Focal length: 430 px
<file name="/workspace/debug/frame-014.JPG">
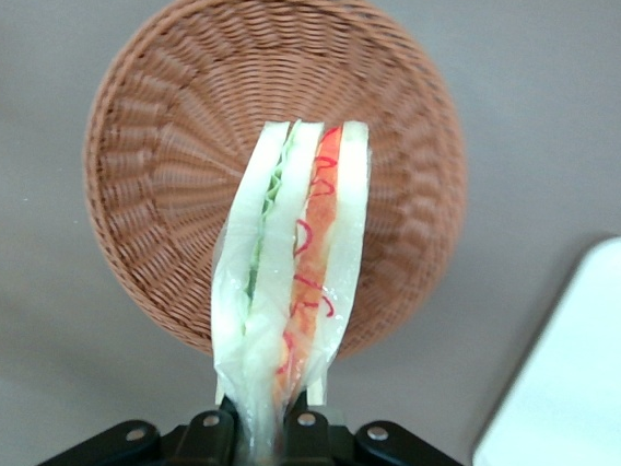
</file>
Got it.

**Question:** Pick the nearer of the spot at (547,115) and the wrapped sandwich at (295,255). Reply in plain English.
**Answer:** The wrapped sandwich at (295,255) is in front.

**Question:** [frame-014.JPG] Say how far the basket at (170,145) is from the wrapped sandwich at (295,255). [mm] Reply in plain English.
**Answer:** It's about 257 mm.

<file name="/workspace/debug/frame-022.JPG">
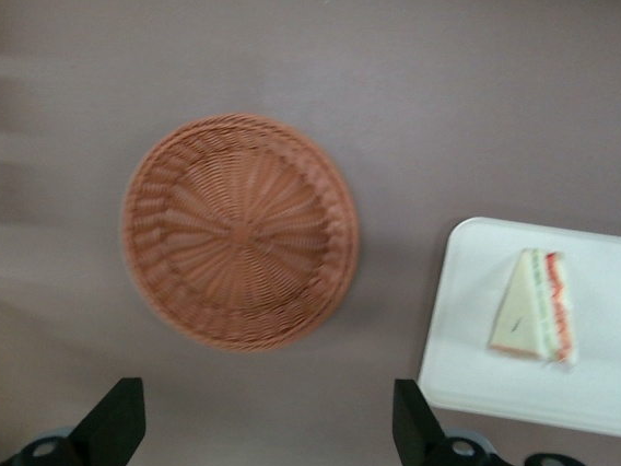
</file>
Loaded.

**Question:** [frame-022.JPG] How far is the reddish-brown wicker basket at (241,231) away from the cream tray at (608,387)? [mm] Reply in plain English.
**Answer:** Approximately 536 mm.

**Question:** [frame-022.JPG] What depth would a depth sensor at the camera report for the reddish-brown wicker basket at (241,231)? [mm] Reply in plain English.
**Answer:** About 553 mm from the camera.

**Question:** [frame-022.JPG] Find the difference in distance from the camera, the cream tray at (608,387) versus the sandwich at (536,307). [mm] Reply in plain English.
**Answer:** 75 mm.

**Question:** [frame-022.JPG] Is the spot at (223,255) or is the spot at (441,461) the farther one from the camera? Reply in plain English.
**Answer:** I'd go with the spot at (223,255).

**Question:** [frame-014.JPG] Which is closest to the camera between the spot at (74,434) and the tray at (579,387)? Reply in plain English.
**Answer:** Looks like the tray at (579,387).

